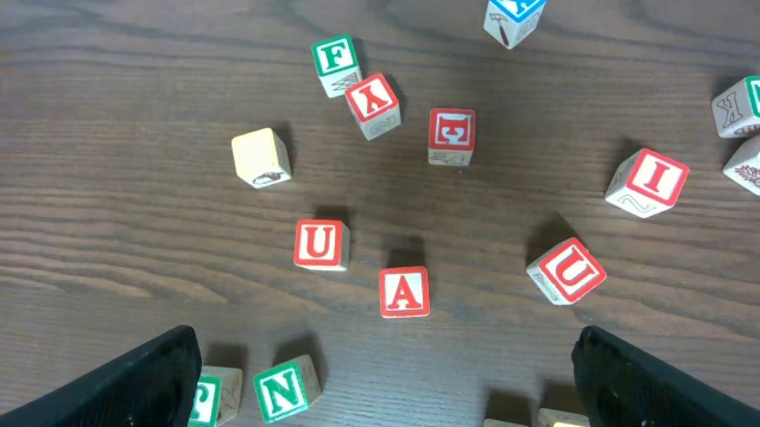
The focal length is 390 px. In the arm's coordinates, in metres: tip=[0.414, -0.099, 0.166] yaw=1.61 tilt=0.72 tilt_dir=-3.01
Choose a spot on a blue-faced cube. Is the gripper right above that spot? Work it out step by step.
Blue-faced cube: pixel (513, 24)
Where the gripper would land: (400, 329)
Gap right in the picture ≈ 0.082 m
Gap up in the picture ≈ 0.214 m
Picture right, in the arm's axes = (cos(yaw), sin(yaw)) = (cos(1.61), sin(1.61)) = (-0.039, 0.999)
Picture up, in the arm's axes = (-sin(yaw), cos(yaw)) = (-0.999, -0.039)
Move = gap right × picture right + gap up × picture up = 0.082 × (-0.039, 0.999) + 0.214 × (-0.999, -0.039) = (-0.217, 0.074) m
Goal = tip + move = (0.414, -0.099) + (-0.217, 0.074) = (0.197, -0.025) m
Length of the move = √((-0.217)² + 0.074²) = 0.229 m
Lined up (within 0.02 m)? 0.229 ≥ 0.02, so no
